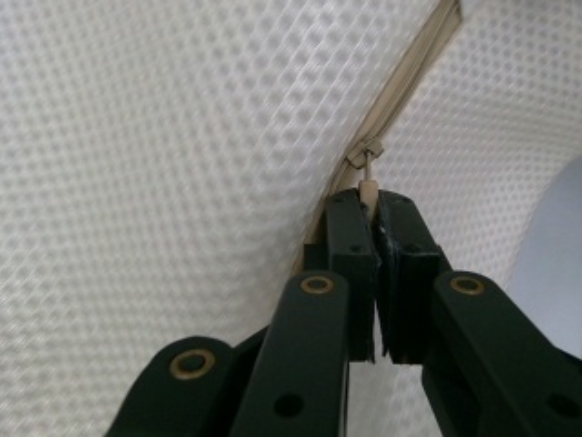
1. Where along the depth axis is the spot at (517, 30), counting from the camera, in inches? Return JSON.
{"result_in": 5.3}
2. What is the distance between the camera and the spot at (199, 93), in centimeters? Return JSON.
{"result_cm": 12.2}
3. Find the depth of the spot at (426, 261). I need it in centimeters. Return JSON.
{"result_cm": 7.5}
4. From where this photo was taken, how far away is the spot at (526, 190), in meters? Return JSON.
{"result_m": 0.163}
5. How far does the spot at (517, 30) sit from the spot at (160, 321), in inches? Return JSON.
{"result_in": 6.2}
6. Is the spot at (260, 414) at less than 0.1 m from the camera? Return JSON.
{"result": true}
